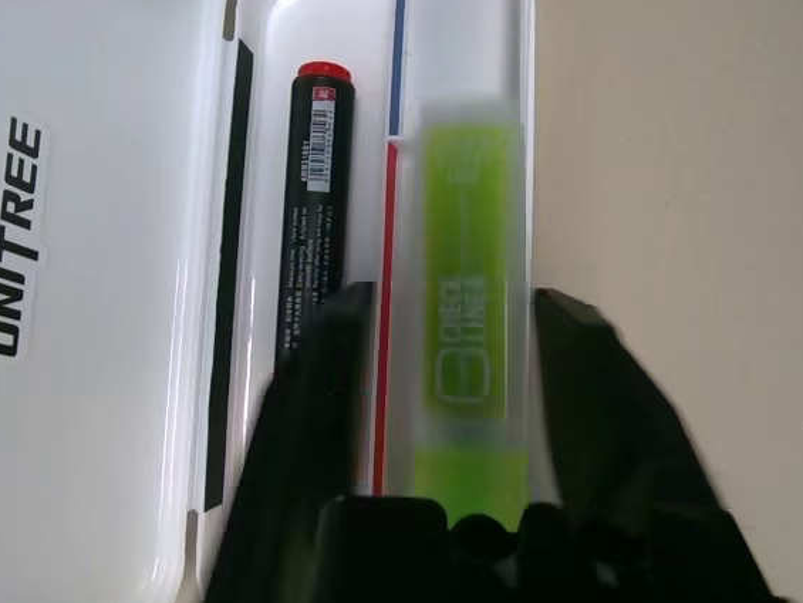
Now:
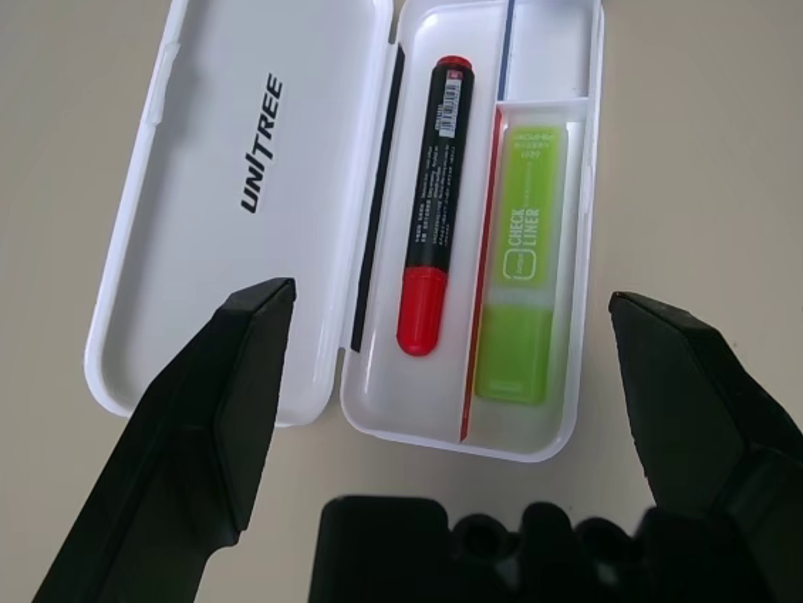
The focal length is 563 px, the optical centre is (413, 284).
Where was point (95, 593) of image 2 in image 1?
on the gripper
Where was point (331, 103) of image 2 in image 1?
[139, 144]
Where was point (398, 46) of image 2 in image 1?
[239, 43]
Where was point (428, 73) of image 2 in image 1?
[289, 80]
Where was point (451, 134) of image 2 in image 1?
[324, 187]
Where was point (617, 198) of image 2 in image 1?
[564, 274]
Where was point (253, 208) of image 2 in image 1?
[12, 349]
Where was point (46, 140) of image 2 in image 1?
out of view
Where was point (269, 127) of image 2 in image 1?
[24, 209]
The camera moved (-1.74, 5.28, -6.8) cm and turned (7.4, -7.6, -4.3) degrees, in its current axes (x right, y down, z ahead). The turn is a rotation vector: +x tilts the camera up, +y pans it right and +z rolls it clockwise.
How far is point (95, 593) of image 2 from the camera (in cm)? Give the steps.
Same point in image 1: it moves with the camera, so can't triangulate
Estimated depth ≈ 5.8 cm
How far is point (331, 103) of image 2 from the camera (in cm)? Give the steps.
Same point in image 1: (139, 144)
Lens distortion: small
Without the rotation = (139, 144) rotated by (-7.4, 7.6, 4.3) degrees = (239, 209)
Shift in y = 209 − 103 = 106 px
Pixels from centre = 209 − 284 = -75 px
Depth = (focal length × move down − pixels from centre × move ahead) ÷ shift = (563 × 5.28 − (-75) × (-6.8)) ÷ 106 = (2972.64 − 510) ÷ 106 = 2462.64 ÷ 106 = 23.2 cm
